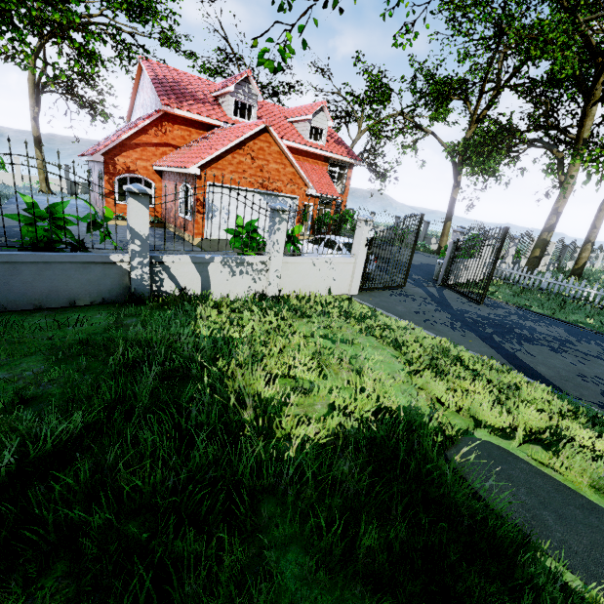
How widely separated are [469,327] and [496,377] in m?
3.45

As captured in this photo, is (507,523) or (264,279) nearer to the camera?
(507,523)

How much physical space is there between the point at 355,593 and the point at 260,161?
1588 cm

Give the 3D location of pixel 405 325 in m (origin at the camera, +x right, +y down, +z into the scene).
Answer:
(2.70, 0.60, 8.13)

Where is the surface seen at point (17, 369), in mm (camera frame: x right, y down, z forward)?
(-3577, 843, 3920)

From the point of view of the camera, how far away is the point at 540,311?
1228 cm

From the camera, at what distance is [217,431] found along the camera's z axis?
3.25m

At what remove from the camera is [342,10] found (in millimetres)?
4207

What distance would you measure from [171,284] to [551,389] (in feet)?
26.8

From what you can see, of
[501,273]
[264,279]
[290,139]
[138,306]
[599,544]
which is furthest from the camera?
[290,139]

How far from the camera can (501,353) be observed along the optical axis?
762 centimetres

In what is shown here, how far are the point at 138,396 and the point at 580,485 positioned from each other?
5290 millimetres

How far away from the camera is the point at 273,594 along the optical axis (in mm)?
2102

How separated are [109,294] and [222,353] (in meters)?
3.22

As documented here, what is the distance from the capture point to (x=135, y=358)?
4288mm

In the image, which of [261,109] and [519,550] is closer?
[519,550]

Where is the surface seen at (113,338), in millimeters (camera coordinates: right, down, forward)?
(-2907, 555, 4822)

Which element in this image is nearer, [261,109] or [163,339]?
[163,339]

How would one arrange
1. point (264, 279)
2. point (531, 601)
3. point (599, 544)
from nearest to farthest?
point (531, 601), point (599, 544), point (264, 279)

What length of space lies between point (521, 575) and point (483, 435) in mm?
1981

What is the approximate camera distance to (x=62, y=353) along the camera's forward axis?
14.4 ft

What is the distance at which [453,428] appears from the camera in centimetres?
438

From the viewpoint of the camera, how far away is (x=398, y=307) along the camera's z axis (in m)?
10.0
